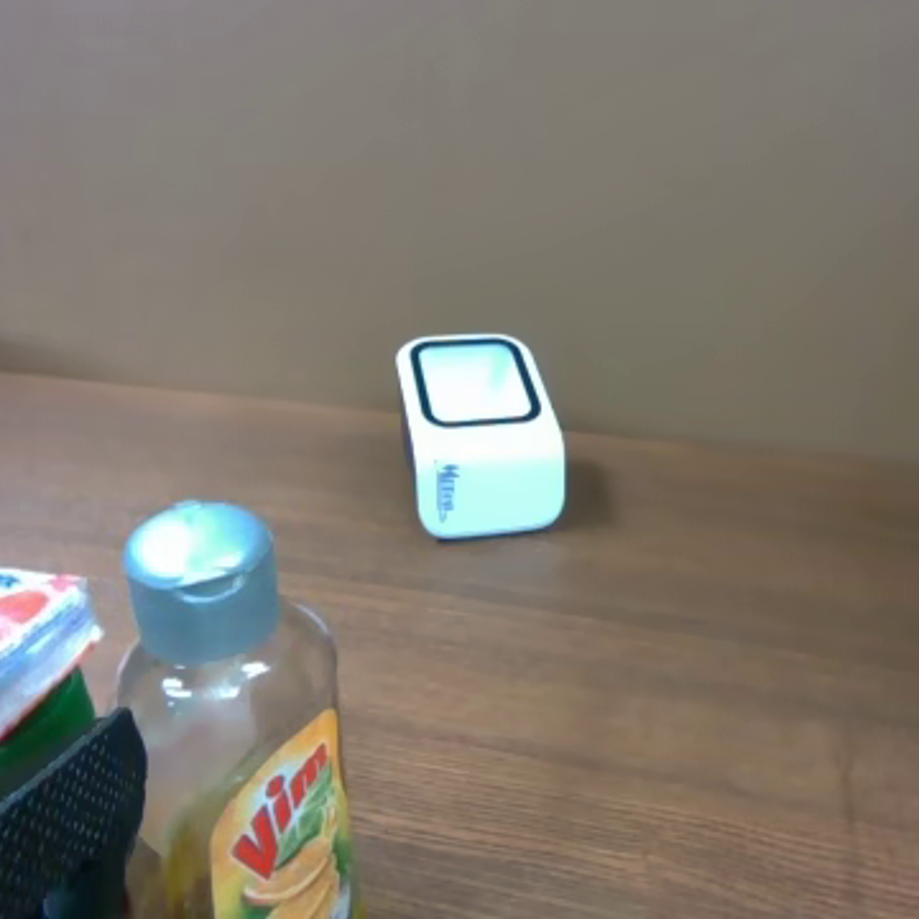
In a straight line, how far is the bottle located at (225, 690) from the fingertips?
About 11.7 centimeters.
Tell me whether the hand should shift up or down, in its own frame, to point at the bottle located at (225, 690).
Down.
